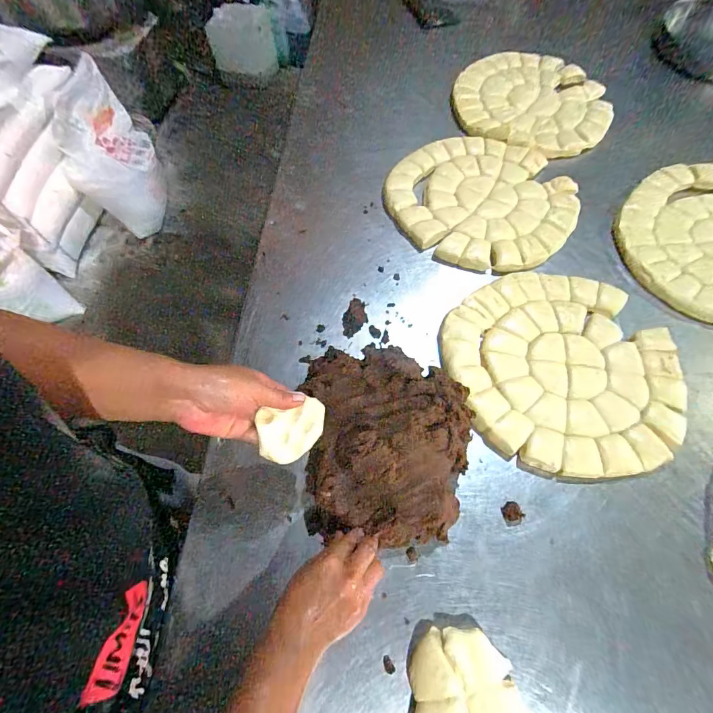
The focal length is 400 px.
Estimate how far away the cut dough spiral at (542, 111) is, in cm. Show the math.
Opposite edges: (455, 79), (611, 125)
Actual size: about 35.6 cm
Size in the image = sqrt((611 - 455)^2 + (125 - 79)^2) = 163 px
Depth = focal length * actual size / size in the image = 400 * 35.6 / 163 = 87.4 cm
